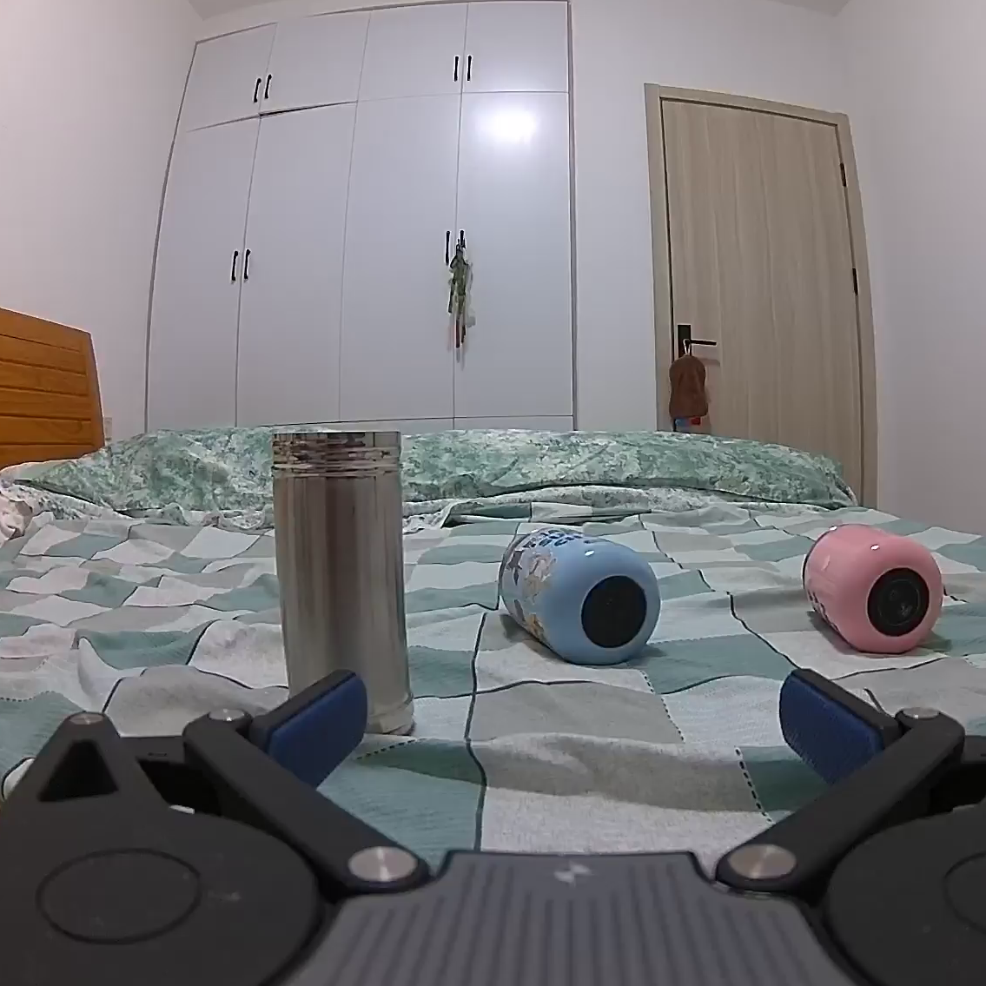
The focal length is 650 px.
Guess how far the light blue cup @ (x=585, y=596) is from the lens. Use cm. Around 39.7 centimetres.
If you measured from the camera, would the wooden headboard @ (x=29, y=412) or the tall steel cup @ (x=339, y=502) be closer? The tall steel cup, it seems.
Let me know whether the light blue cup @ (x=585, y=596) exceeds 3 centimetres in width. Yes.
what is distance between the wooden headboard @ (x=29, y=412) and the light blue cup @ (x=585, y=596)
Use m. About 1.940 metres, straight-line.
